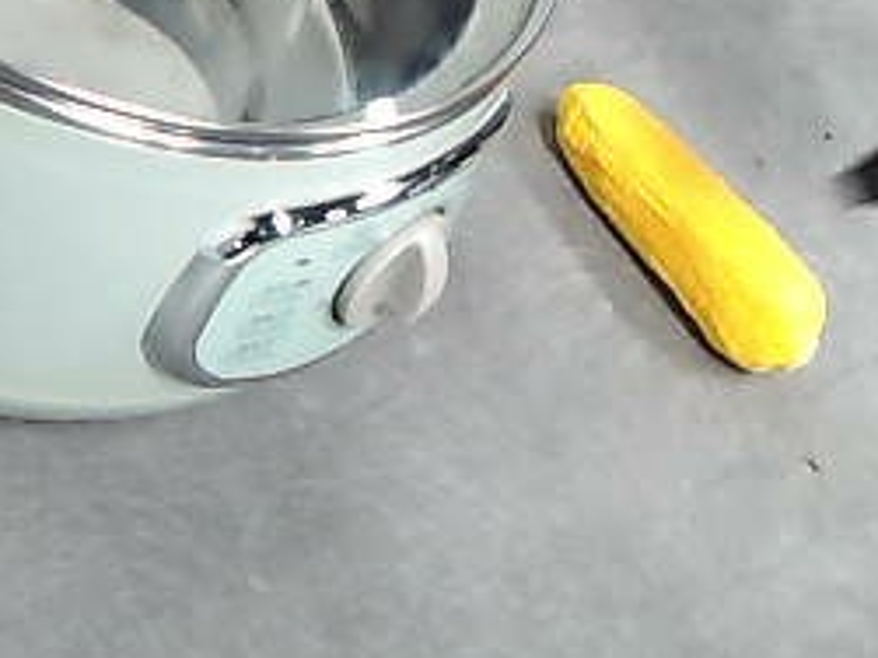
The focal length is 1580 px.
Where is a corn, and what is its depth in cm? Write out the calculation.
Position in the image: (690, 222)
Edges: (557, 102), (814, 360)
Apparent span = √((814 − 557)² + (360 − 102)²) = 364 px
Physical span ≈ 13.8 cm
Depth = focal length × physical span / apparent span = 1580 × 13.8 / 364 = 59.9 cm
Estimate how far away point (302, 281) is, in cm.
38.9
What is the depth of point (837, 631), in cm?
53.6
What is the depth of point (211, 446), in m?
0.47
